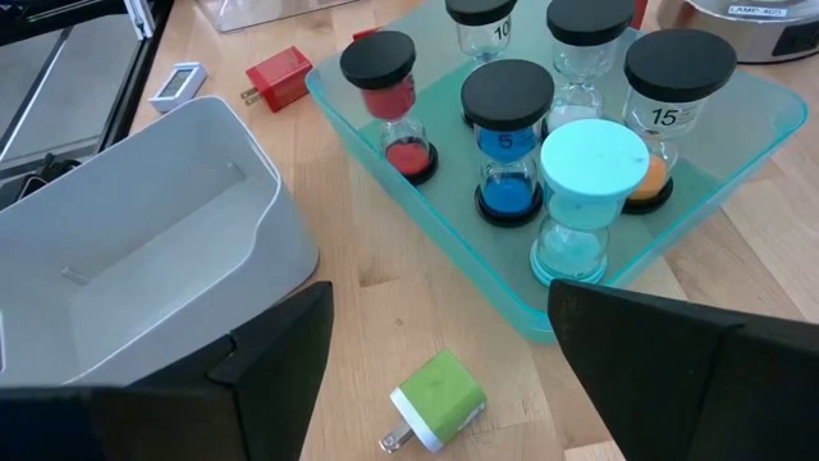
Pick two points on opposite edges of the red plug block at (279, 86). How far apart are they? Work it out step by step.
Physical size ~ 4.7 cm
Edge pixels: (266, 61), (288, 102)
Size in the image = sqrt((288 - 266)**2 + (102 - 61)**2) = 47 px
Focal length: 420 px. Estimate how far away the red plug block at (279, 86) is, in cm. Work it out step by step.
Distance = focal length * physical size / size in the image = 420 * 4.7 / 47 = 42.0 cm
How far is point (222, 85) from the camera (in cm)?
44.8
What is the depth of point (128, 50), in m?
0.542
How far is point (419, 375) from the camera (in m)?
0.209
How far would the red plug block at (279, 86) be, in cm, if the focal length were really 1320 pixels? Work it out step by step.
Distance = focal length * physical size / size in the image = 1320 * 4.7 / 47 = 132.0 cm
